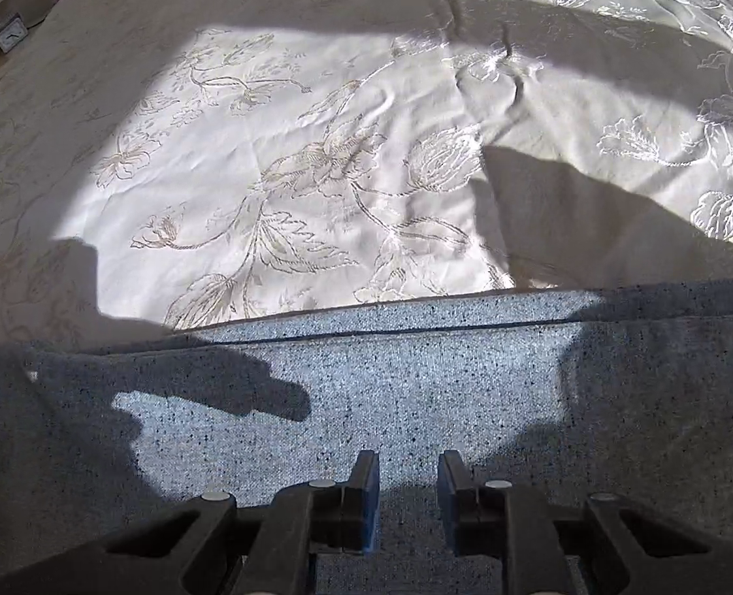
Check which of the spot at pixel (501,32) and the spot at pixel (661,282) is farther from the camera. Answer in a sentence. The spot at pixel (501,32) lies farther out.
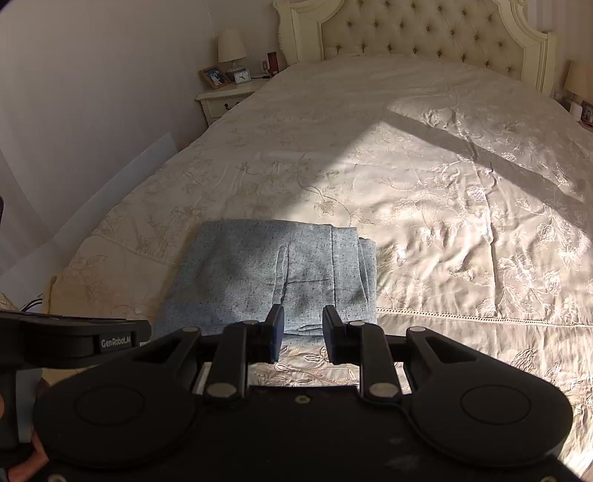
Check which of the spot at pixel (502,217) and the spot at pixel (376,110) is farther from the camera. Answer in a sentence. The spot at pixel (376,110) lies farther out.
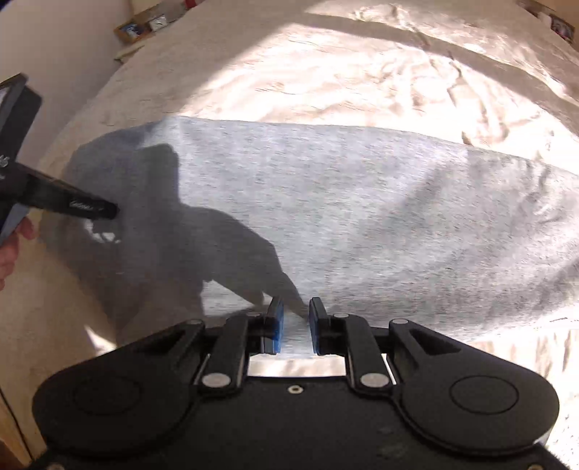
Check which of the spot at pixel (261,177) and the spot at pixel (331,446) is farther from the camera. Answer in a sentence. The spot at pixel (261,177) lies farther out.
